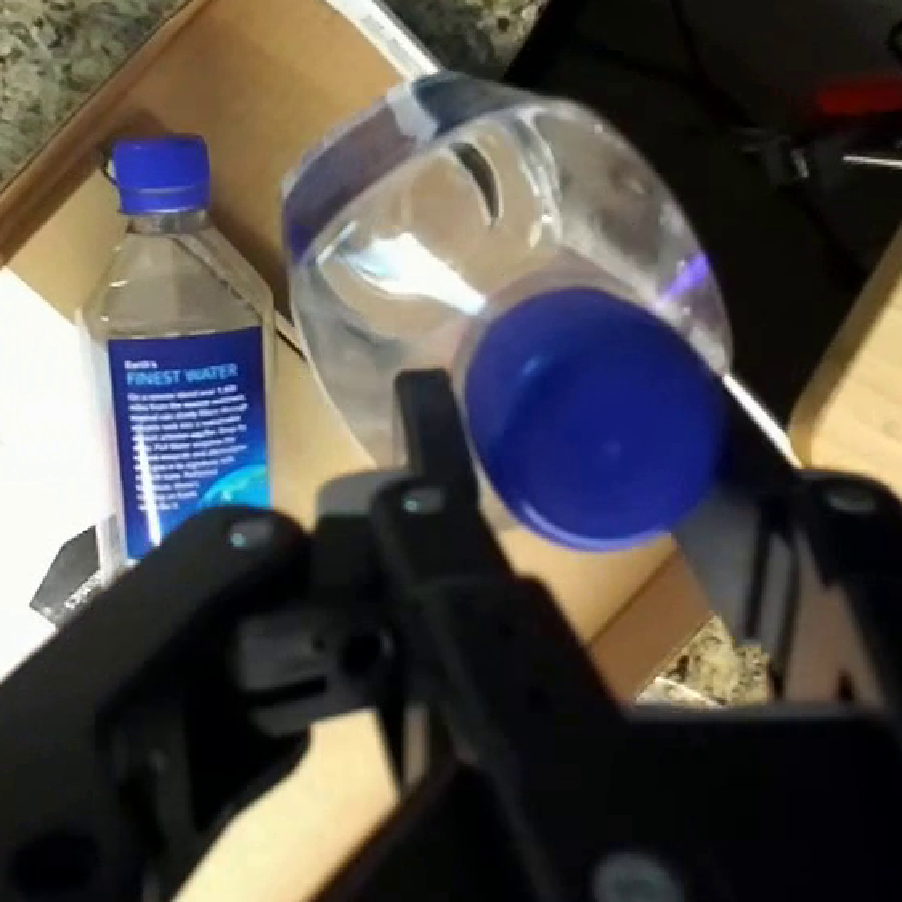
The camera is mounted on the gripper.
Would a person facing the camera need to reach to their left to get the blue cap located at (x=596, y=414)? -> yes
Where, left or right, would the blue cap located at (x=596, y=414) be in a left-right mirrored copy of the picture? -> left
